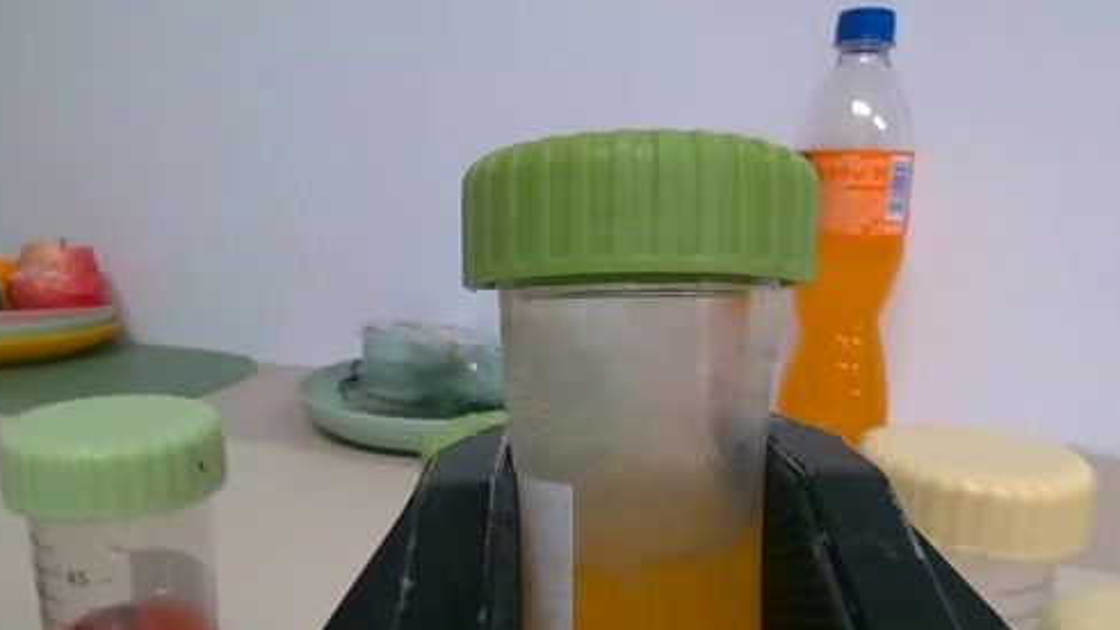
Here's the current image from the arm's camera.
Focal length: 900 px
The real width of the green cap at x=632, y=204 is roughly 11 mm.
The camera depth at the green cap at x=632, y=204 is 71 mm.
The real-world length of the green cap at x=632, y=204 comes to approximately 31 mm.
